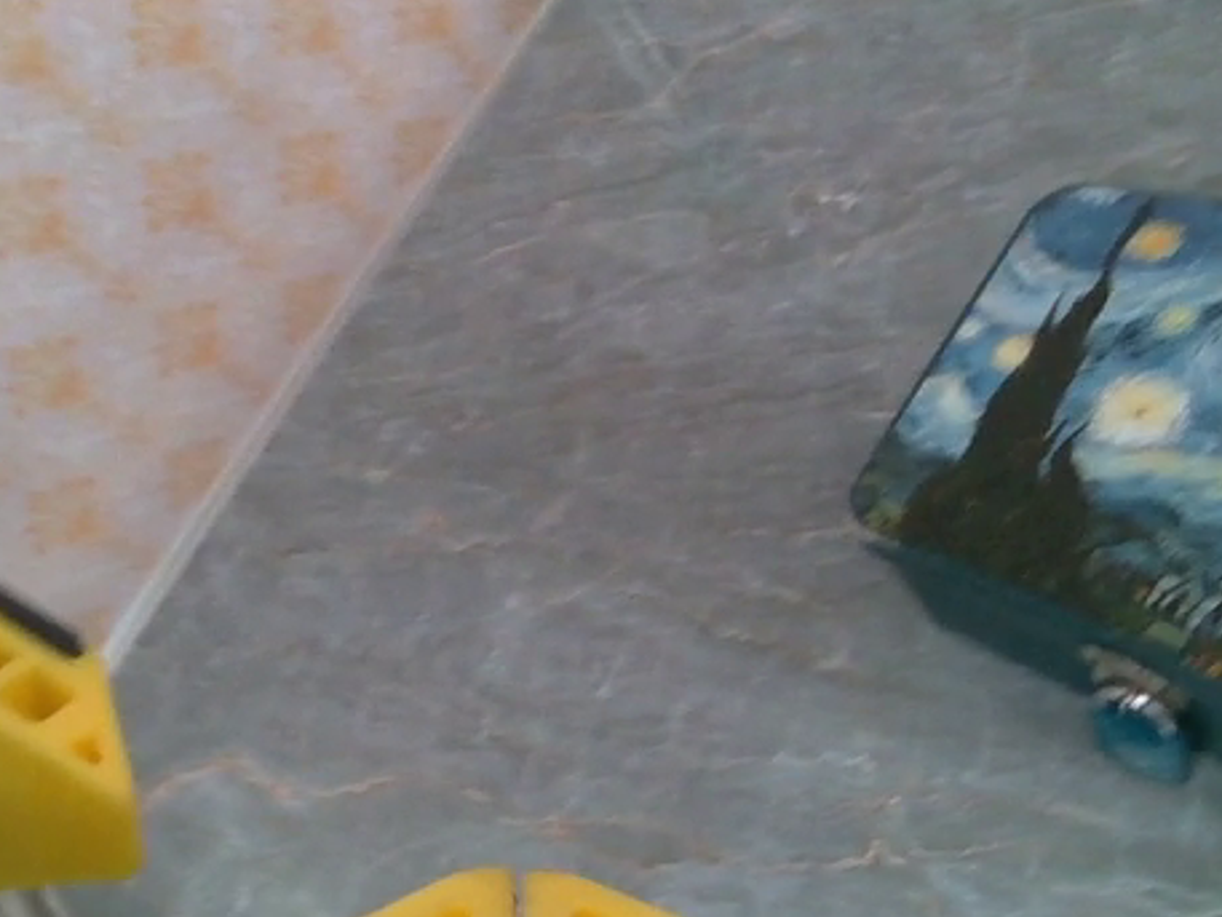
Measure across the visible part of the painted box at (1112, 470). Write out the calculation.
True span ≈ 16.4 cm
Opposite edges: (1112, 188), (1112, 752)
Span in pixels = 752 - 188 = 564 px
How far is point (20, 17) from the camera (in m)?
0.576
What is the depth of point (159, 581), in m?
0.671
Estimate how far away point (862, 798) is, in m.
0.343
